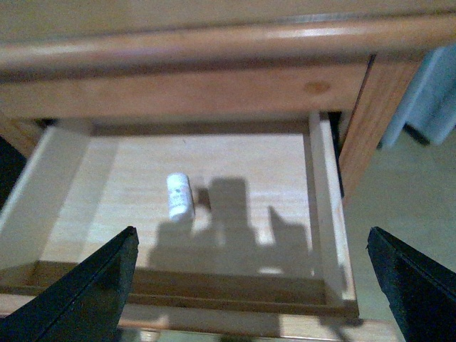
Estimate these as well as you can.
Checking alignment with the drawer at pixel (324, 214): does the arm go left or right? right
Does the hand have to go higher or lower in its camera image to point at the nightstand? Up in the wrist-cam view.
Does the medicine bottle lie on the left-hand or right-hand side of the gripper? Left for the medicine bottle.
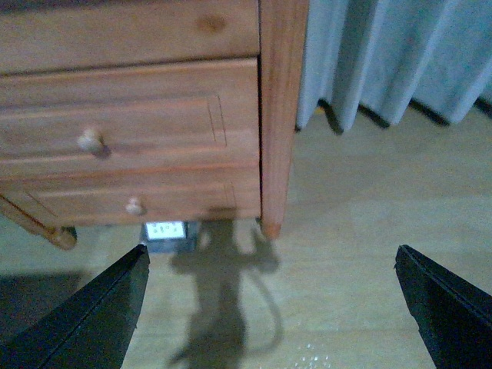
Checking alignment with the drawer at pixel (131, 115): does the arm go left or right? left
